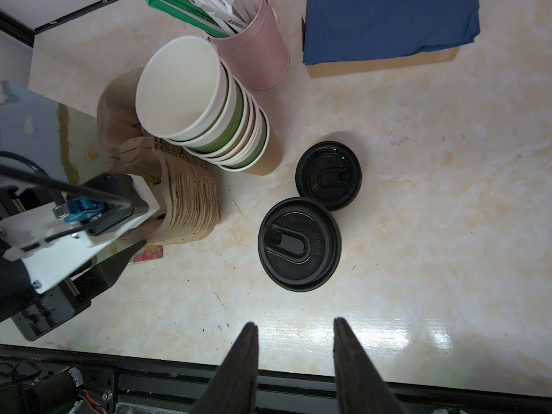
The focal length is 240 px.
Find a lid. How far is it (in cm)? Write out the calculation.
Location: (299, 234)
Opposite edges: (258, 244), (341, 244)
Span in pixels = 341 − 258 = 83 px
Real span ≈ 8.3 cm
Depth = focal length × real span ÷ span in pixels = 240 × 8.3 ÷ 83 = 24.0 cm
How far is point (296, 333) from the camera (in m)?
0.342
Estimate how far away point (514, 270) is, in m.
0.283
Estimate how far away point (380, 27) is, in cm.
29.9
